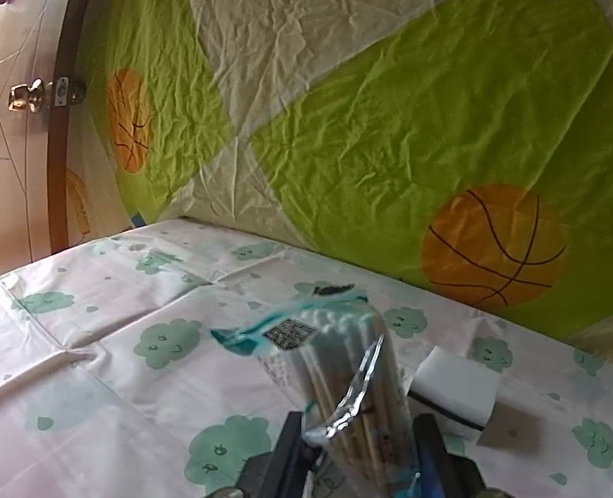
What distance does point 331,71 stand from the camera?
1.286 ft

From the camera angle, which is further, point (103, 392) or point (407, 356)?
point (407, 356)

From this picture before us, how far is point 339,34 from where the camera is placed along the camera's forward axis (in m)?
0.377

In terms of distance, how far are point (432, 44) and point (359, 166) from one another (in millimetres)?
151

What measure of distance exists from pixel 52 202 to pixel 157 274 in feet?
1.421

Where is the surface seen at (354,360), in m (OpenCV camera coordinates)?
(0.013, 0.030, 0.101)

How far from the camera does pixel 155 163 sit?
0.553 meters

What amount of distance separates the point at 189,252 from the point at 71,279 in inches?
5.80

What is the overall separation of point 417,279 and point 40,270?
1.399 ft

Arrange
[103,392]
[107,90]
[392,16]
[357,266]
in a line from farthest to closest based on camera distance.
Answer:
[107,90] → [357,266] → [392,16] → [103,392]

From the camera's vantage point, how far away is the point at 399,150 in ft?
1.246

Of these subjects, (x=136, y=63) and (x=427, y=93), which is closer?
(x=427, y=93)

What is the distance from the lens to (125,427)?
19.4 cm

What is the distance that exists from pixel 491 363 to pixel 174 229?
17.21 inches

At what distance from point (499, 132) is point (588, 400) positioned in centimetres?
26.3

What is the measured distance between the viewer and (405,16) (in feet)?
1.114

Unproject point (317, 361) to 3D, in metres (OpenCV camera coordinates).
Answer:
(0.003, 0.030, 0.101)

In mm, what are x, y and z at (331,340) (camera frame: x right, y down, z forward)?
(7, 25, 103)

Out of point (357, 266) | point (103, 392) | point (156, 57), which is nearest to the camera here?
point (103, 392)

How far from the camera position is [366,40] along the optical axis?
365 mm

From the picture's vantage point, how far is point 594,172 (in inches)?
11.30

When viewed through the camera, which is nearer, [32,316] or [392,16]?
[32,316]

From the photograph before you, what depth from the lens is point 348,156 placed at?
0.409 metres
